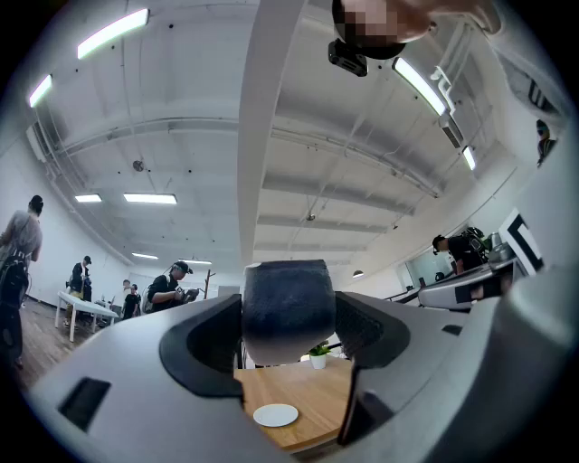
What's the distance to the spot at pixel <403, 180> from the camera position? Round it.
3.0 m
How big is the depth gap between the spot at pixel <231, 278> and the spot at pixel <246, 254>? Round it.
3.3 m
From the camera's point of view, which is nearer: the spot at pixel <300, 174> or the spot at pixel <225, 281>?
the spot at pixel <300, 174>
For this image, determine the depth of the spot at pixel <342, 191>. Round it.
3.4 m
